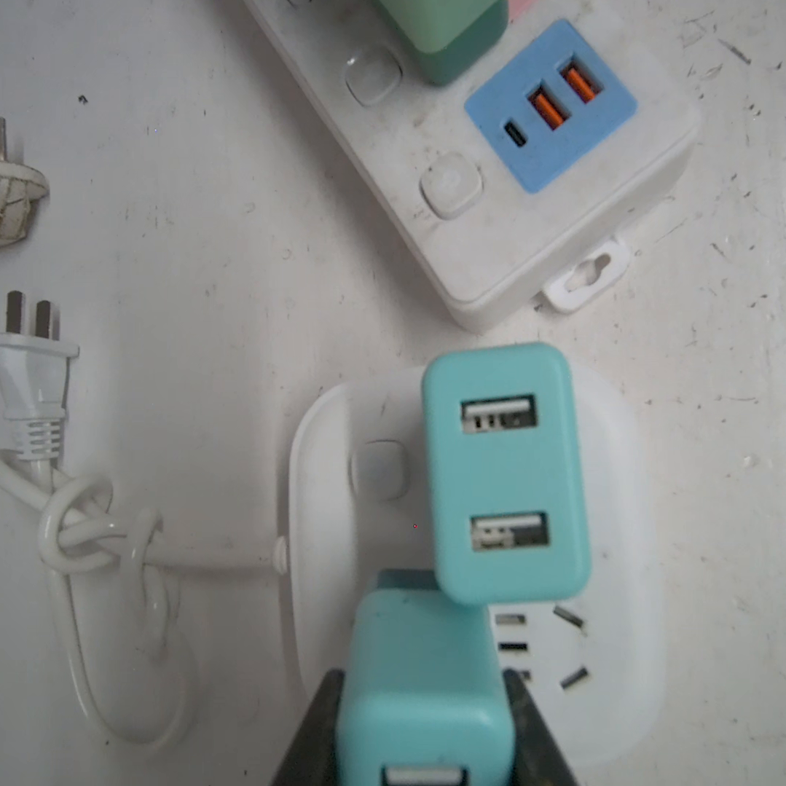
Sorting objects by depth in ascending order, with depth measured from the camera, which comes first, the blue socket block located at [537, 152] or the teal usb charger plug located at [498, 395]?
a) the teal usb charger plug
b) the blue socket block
a
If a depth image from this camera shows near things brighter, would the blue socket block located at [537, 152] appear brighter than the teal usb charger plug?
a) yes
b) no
b
